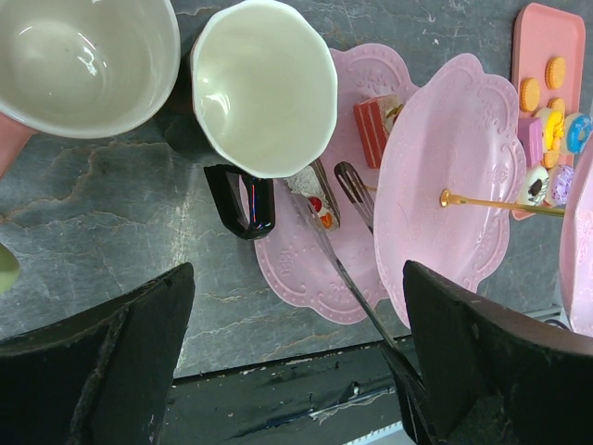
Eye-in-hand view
Question: What's the distance from my viewpoint to the spot at pixel (398, 251)?
Answer: 25.3 cm.

Question: The spot at pixel (73, 405) is how far from the camera?
Answer: 7.0 cm, roughly.

Question: Could you work out the distance between the spot at pixel (73, 405) and the spot at pixel (105, 170)?
Answer: ~20.2 cm

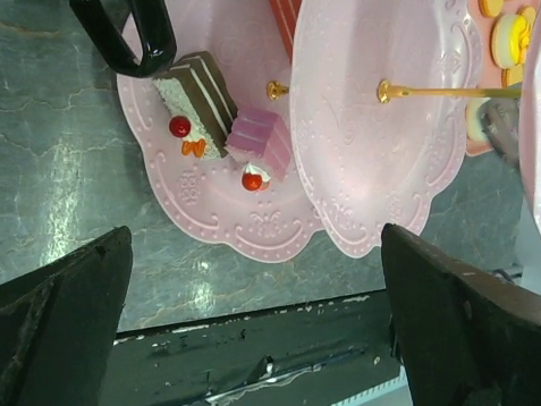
Question: What's the distance from my viewpoint to the spot at pixel (304, 69)?
Answer: 20.7 cm.

Question: The spot at pixel (405, 264) is how far from the camera?
Answer: 12.7 cm, roughly.

Question: Could you work out the distance between the spot at pixel (148, 223) and the spot at pixel (374, 392)?
Answer: ~36.9 cm

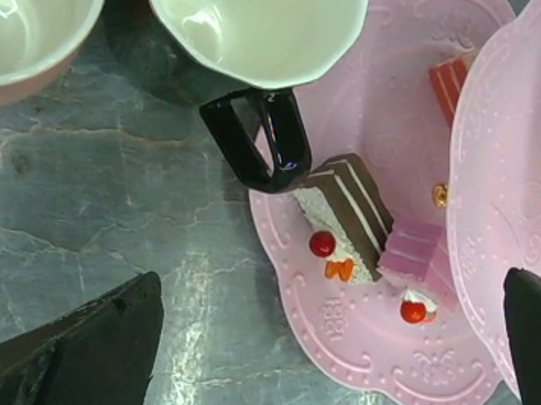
Question: What's the distance from my viewpoint to the spot at pixel (170, 404)?
Answer: 30.1 cm.

Question: The spot at pixel (183, 29) is how far from the camera?
Answer: 29.6 cm, roughly.

Question: Could you work out the distance between the spot at pixel (28, 135) and the spot at pixel (6, 125)?
Answer: ~0.9 cm

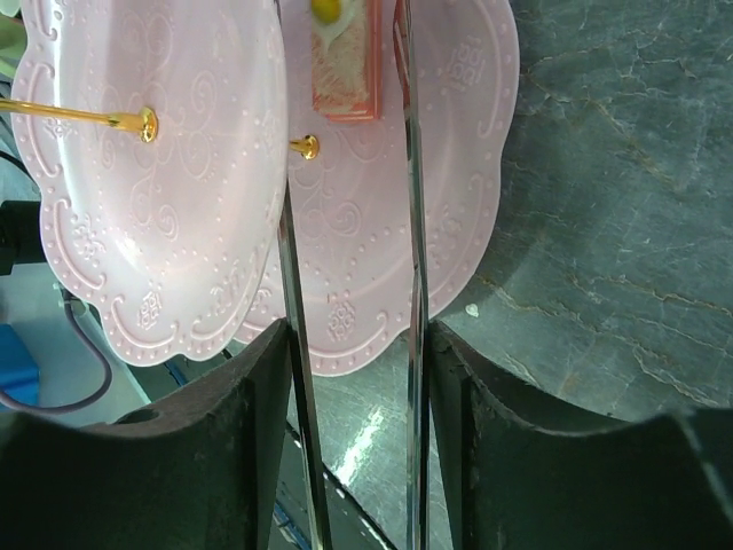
Question: What's the distance from my viewpoint to the spot at pixel (189, 345)?
Answer: 17.6 cm.

Question: The spot at pixel (238, 429) is how far from the camera?
Answer: 8.4 cm, roughly.

Question: Could you work out the distance between the spot at pixel (206, 471) and the spot at pixel (517, 152)?
Answer: ~18.4 cm

